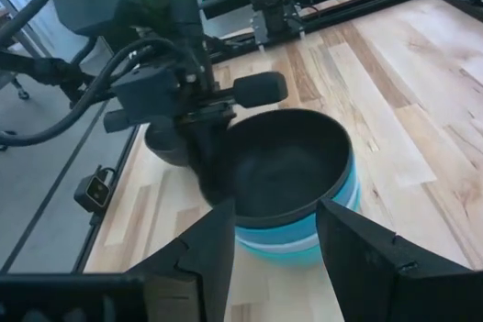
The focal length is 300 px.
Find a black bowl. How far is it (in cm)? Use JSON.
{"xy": [287, 171], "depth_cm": 35.4}
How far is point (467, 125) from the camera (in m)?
0.40
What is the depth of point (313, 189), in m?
0.33
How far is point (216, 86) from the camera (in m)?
0.29
